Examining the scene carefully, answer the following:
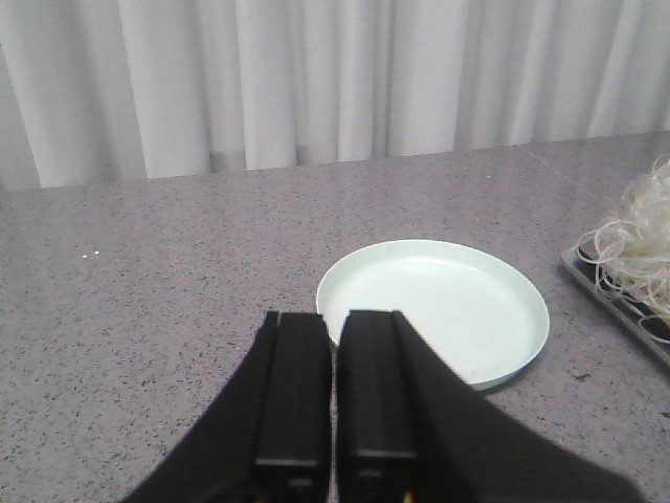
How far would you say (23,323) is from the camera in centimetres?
43.1

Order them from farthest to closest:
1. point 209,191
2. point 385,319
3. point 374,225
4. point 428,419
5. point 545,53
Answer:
point 545,53, point 209,191, point 374,225, point 385,319, point 428,419

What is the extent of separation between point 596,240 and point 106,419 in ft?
1.27

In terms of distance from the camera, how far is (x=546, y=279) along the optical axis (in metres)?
0.47

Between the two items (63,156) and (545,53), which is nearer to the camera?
(63,156)

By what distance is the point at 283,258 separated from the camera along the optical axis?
0.51 meters

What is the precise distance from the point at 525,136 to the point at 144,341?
2.018ft

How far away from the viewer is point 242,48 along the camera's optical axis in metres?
0.63

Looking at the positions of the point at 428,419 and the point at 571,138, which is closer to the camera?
the point at 428,419

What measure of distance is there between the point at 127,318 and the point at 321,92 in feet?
1.34

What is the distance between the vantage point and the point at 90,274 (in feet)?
1.61

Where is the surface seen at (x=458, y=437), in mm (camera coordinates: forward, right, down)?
(70, 17, 28)

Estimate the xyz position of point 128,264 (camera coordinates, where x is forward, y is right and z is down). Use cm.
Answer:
(50.5, -20.3, 3.6)

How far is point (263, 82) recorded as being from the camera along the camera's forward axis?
2.147 ft

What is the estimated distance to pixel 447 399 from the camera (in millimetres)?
79

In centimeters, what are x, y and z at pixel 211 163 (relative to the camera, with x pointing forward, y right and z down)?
(72.8, -17.6, -9.1)

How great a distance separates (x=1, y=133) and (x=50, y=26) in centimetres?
15.7

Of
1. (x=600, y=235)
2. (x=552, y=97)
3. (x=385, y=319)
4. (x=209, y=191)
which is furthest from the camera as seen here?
(x=552, y=97)

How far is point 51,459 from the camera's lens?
12.53 inches

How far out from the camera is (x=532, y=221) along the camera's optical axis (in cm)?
56.7

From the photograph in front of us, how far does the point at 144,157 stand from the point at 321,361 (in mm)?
633

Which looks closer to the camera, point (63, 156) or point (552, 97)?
point (63, 156)

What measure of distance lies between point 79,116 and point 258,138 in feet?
0.73
